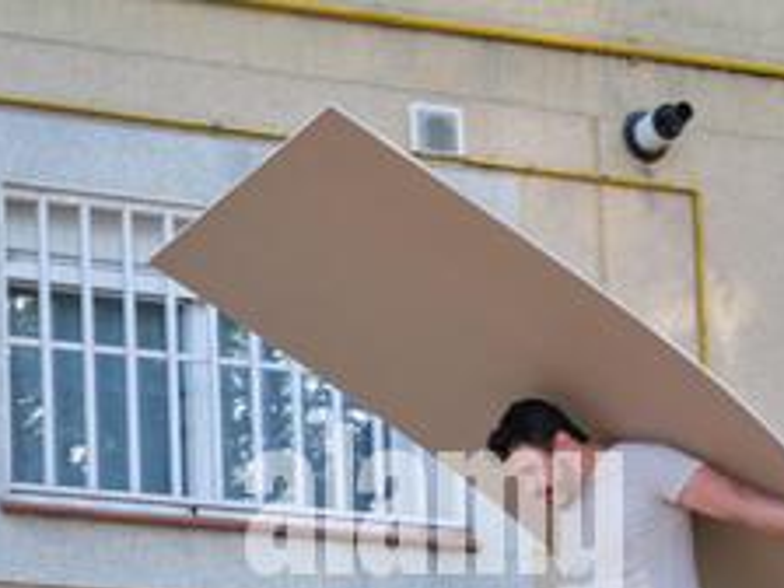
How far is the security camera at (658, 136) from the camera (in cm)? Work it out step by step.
Opposite edges: (624, 120), (692, 120)
True size: about 22.1 cm
Apparent size = 692 - 624 = 68 px
Focal length: about 4200 px
Distance from the camera = focal length * true size / apparent size = 4200 * 22.1 / 68 = 1365.0 cm
